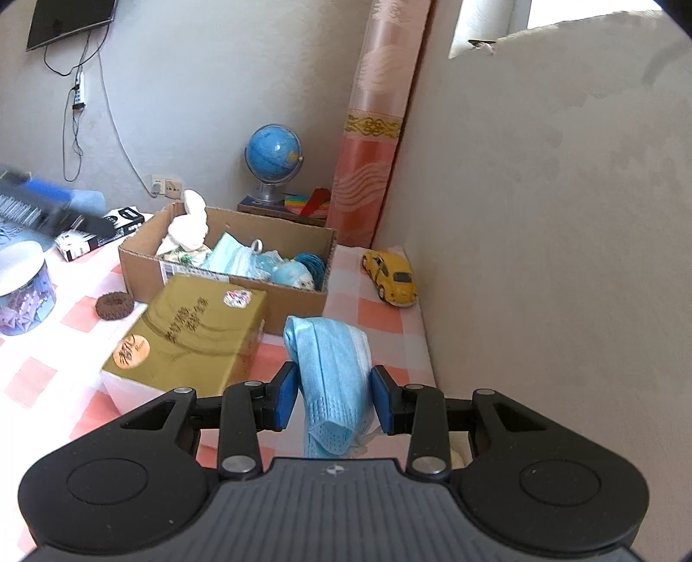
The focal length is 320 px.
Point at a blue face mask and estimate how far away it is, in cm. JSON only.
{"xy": [330, 352], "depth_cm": 13.1}
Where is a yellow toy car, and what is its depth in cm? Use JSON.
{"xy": [388, 270], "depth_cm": 41.0}
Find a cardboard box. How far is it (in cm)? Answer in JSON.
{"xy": [145, 274], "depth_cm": 28.8}
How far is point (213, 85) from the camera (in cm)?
101.0
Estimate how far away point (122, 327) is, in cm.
28.2
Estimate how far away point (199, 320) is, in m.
0.232
